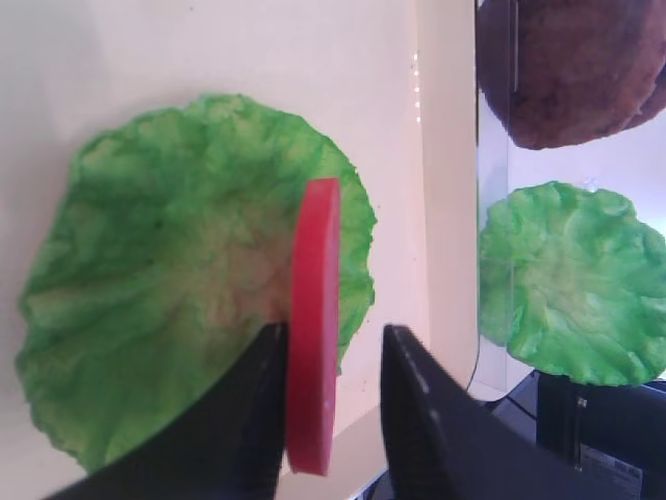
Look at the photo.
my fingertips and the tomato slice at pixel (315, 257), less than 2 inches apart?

Yes.

